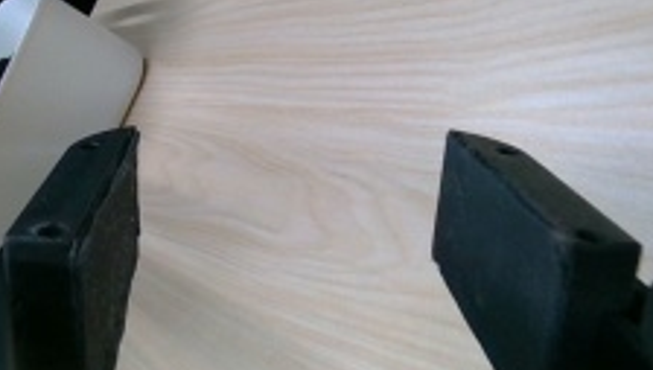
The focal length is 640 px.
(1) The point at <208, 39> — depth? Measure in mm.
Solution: Estimated at 410 millimeters.
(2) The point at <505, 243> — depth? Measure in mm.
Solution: Estimated at 87 millimeters.
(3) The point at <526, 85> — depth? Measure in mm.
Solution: Estimated at 216 millimeters.
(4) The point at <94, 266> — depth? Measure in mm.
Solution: Estimated at 73 millimeters.
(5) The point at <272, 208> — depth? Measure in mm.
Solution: Estimated at 288 millimeters.
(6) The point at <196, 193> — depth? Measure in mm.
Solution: Estimated at 342 millimeters.
